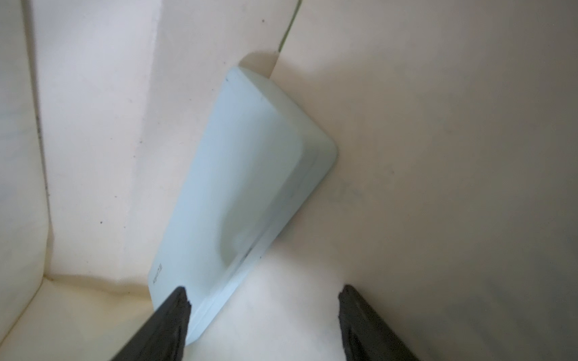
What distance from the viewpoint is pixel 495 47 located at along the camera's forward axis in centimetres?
6.7

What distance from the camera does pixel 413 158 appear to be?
0.08m

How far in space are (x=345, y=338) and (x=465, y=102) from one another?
0.09 metres

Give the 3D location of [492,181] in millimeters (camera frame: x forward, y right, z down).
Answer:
(71, 57, 0)

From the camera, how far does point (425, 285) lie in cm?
8.3

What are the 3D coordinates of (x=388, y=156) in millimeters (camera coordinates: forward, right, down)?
(89, 36, -9)

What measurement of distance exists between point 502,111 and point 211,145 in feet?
0.37

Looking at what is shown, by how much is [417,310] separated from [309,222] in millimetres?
51

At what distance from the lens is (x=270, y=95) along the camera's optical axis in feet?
0.34

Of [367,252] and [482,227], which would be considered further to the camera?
[367,252]

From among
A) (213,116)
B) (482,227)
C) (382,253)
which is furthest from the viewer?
(213,116)

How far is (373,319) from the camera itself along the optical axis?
0.08m

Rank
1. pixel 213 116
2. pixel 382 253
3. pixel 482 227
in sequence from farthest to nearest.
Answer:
1. pixel 213 116
2. pixel 382 253
3. pixel 482 227

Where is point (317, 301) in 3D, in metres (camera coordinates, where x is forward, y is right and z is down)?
(0.113, 0.013, 0.054)

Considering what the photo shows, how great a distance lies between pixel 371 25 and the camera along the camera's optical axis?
0.279ft

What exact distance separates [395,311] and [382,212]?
34mm

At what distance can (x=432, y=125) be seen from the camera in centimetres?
7.9

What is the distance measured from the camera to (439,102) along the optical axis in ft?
0.25

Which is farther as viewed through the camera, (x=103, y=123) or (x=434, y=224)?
(x=103, y=123)

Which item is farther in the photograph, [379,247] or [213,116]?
[213,116]

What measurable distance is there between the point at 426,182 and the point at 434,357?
0.179 feet

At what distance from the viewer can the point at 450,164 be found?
0.251 ft

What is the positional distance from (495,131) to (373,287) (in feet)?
0.21
